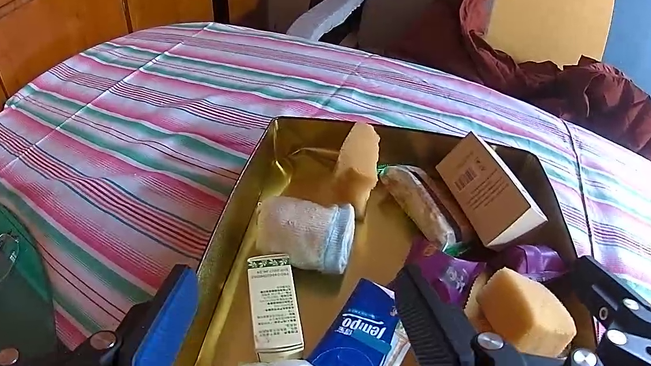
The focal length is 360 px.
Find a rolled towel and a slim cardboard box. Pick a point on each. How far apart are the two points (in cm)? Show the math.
Rolled towel: pixel (308, 236), depth: about 24.9 cm
Slim cardboard box: pixel (274, 310), depth: about 21.4 cm
Gap across the image: about 4.9 cm
Depth gap = 24.9 - 21.4 = 3.5 cm
Distance = sqrt(gap across the image^2 + depth gap^2) = sqrt(4.9^2 + 3.5^2) = 6.0 cm
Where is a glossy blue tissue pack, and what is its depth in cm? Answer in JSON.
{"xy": [357, 342], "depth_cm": 20.0}
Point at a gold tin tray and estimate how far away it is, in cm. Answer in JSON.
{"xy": [224, 227], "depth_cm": 25.4}
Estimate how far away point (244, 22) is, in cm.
124.1
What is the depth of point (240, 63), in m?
0.540
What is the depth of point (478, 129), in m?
0.412
